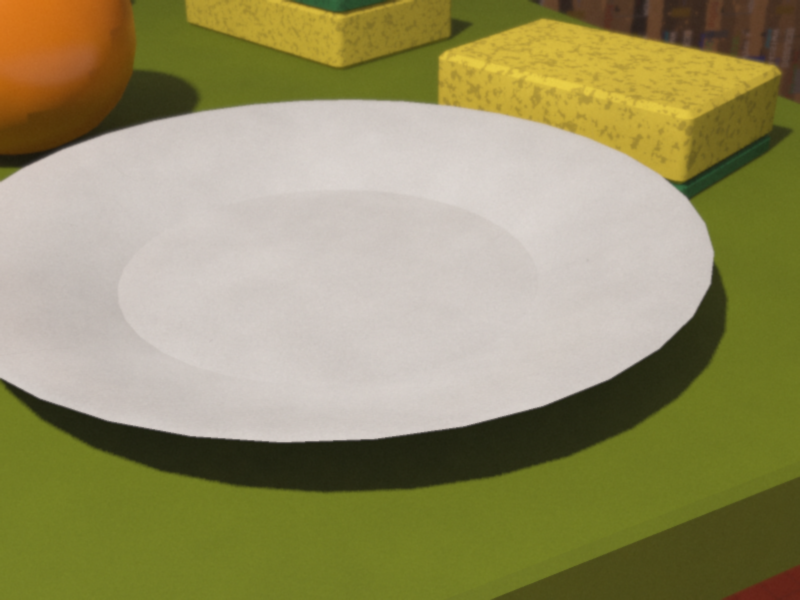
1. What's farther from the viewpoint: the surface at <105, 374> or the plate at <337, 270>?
The plate at <337, 270>
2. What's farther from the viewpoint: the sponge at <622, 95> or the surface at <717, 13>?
The surface at <717, 13>
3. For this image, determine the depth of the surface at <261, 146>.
346 mm
